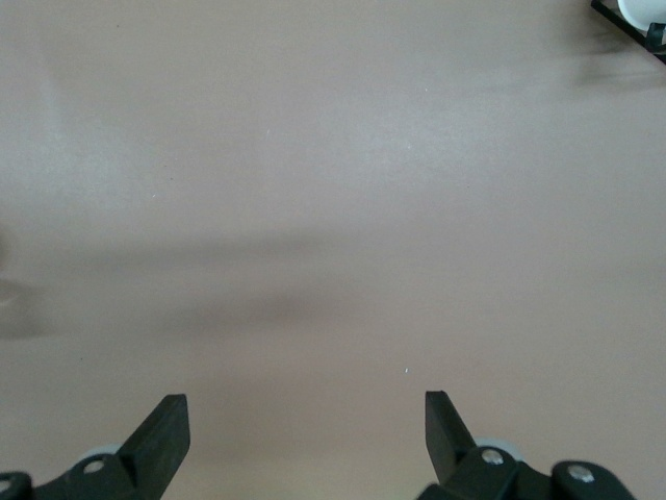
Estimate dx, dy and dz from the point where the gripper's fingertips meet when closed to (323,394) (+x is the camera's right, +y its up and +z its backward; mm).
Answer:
(-8, -158, -451)

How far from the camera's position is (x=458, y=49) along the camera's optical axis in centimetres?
52.3

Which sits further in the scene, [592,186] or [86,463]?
[592,186]

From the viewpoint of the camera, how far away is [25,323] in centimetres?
60.9

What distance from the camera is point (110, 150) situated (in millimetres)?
561

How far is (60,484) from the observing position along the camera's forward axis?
102 millimetres

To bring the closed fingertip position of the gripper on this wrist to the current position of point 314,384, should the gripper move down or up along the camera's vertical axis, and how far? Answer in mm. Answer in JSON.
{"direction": "down", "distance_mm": 143}

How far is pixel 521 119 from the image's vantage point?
0.535m

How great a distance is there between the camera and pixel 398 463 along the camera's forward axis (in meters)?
0.630

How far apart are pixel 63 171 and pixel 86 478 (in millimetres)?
596

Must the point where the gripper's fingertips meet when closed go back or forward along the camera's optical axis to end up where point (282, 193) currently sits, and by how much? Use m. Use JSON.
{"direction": "forward", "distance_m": 0.400}

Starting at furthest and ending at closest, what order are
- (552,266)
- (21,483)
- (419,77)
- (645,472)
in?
(645,472) > (552,266) > (419,77) > (21,483)

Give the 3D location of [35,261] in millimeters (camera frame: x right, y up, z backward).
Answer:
(-445, -15, -592)

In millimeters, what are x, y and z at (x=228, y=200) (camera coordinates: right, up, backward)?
(-151, 72, -568)

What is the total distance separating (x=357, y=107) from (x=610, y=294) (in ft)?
1.463

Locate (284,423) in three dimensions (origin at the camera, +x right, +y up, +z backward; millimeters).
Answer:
(-79, -267, -625)

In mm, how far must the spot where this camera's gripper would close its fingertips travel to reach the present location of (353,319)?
432

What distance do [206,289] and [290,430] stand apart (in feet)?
0.843

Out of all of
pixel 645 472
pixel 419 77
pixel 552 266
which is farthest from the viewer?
pixel 645 472

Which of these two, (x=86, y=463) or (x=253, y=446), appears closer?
(x=86, y=463)

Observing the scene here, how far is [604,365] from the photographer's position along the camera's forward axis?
0.591m

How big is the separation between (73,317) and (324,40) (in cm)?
54.4

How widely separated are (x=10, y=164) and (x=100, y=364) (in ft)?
1.044

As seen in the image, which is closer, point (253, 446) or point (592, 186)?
point (592, 186)

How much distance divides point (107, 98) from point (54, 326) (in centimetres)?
35.0

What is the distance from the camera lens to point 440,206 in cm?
56.0

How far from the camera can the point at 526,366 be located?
596 mm
